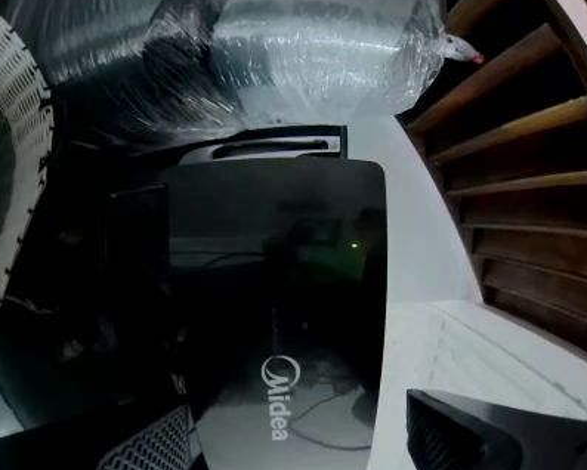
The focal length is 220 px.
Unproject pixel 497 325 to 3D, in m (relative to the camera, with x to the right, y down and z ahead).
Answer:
(1.596, 0.621, 1.249)

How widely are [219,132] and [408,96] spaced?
19.58 inches

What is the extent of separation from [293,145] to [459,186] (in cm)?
118.1

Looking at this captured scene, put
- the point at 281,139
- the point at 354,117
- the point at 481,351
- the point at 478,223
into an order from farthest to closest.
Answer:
the point at 481,351
the point at 478,223
the point at 281,139
the point at 354,117

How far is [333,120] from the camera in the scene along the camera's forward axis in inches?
23.52

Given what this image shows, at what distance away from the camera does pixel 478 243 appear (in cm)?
146.9

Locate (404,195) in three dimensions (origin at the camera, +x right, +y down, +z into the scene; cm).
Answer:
(82.5, -32.1, 160.4)

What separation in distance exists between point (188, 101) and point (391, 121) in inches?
62.36

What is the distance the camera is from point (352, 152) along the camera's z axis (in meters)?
1.617

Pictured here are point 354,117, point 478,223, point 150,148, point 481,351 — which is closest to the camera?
point 354,117

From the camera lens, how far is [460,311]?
1.708 m

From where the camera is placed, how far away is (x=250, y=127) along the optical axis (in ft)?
2.125

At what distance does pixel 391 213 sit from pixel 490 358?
1680 mm

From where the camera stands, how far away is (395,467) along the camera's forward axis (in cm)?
226.4

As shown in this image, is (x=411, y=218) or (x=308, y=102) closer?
(x=308, y=102)

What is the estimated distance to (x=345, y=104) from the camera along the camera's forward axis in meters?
0.492

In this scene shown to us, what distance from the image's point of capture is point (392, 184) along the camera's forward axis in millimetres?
1606

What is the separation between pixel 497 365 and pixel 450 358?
2.354 feet

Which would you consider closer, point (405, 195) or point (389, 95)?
point (389, 95)

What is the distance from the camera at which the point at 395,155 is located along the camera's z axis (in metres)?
1.586

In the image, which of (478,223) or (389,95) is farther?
(478,223)

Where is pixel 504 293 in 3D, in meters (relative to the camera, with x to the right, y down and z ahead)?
(1.756, 0.388, 1.372)

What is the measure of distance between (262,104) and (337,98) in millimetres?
163
